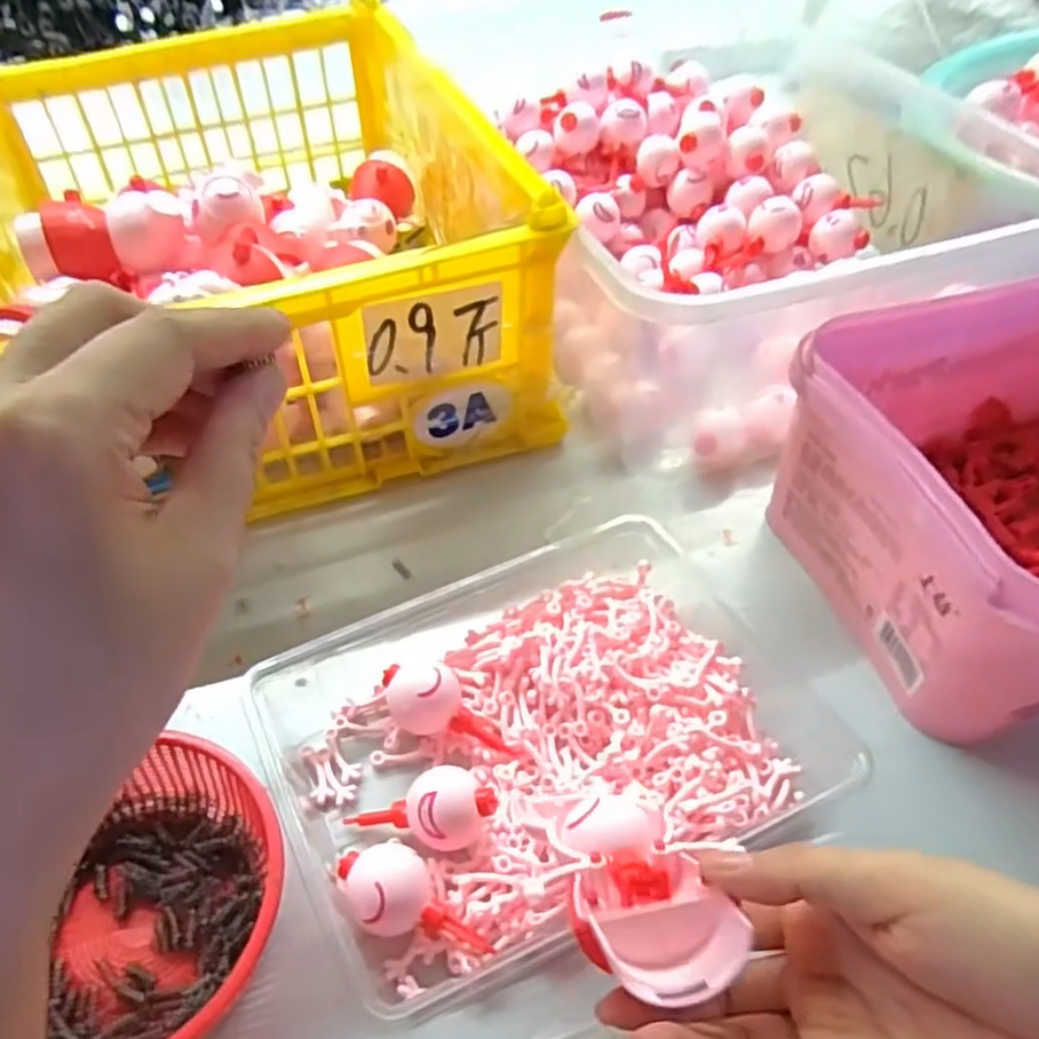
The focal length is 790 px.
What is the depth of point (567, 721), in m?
0.34
